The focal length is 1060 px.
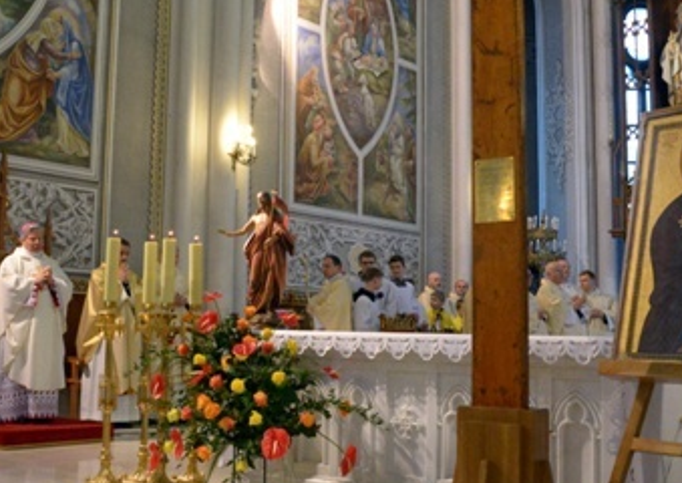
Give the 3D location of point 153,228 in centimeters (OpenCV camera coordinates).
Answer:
(-202, -14, 1142)

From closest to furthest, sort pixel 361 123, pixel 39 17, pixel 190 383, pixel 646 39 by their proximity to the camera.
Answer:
pixel 190 383 → pixel 39 17 → pixel 361 123 → pixel 646 39

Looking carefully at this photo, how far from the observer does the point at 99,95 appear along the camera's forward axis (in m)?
10.8

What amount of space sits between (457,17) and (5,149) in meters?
8.22

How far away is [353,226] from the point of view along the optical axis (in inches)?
543

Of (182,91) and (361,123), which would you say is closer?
(182,91)

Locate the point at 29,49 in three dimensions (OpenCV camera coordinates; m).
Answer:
(-3.04, -1.87, 10.10)

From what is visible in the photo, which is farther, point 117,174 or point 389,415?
point 117,174

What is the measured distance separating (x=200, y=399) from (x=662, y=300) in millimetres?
2346

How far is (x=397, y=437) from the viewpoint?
598cm

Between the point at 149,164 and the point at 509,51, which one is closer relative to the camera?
the point at 509,51

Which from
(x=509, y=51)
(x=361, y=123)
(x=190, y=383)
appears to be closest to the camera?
(x=509, y=51)

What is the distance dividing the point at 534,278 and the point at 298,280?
7288 millimetres

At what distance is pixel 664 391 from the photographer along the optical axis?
5775mm

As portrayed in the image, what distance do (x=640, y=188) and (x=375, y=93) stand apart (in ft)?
30.8

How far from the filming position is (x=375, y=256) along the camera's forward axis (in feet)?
45.4

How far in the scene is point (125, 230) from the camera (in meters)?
11.1

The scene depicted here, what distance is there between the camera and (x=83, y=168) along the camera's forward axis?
10636 mm

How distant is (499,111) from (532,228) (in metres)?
14.3

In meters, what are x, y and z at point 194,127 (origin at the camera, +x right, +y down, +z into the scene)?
(-1.61, -1.25, 11.57)

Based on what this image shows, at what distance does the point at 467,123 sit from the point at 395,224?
213 cm

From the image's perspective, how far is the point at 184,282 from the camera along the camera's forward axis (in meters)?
11.9

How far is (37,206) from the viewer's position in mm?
10145
